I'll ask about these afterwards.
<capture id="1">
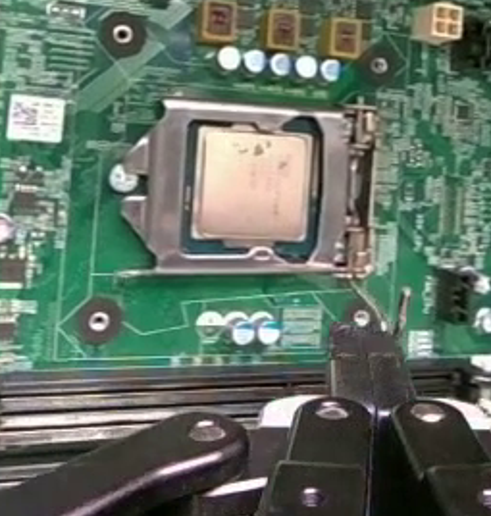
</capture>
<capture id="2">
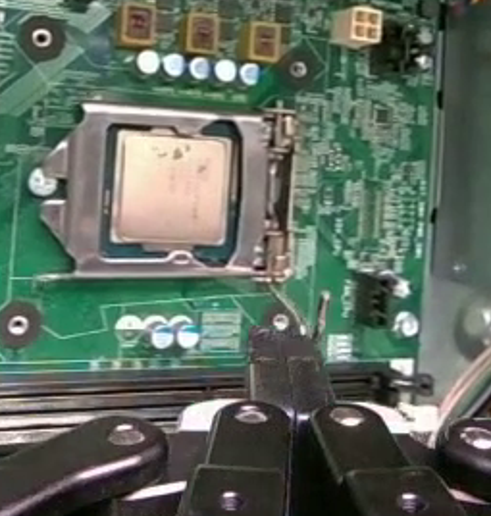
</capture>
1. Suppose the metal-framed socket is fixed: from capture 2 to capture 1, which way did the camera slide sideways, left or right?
Left.
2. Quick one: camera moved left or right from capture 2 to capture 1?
Left.
